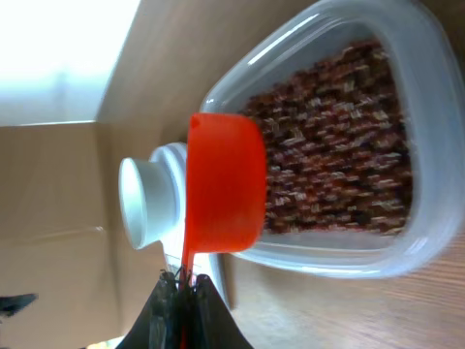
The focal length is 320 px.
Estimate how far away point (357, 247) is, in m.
0.14
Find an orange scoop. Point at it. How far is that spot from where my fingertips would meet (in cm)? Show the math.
Where the fingertips would meet: pixel (190, 289), depth ≈ 9.5 cm
Orange scoop: pixel (227, 165), depth ≈ 10.2 cm
Ahead = object depth − fingertip depth = 10.2 − 9.5 = 0.7 cm
Right of the fingertips ≈ 1.2 cm
Down from the fingertips ≈ -3.8 cm
Total distance = √(ahead² + right² + down²) = √(0.7² + 1.2² + (-3.8)²) = 4.0 cm
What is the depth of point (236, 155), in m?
0.10
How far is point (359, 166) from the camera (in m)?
0.15
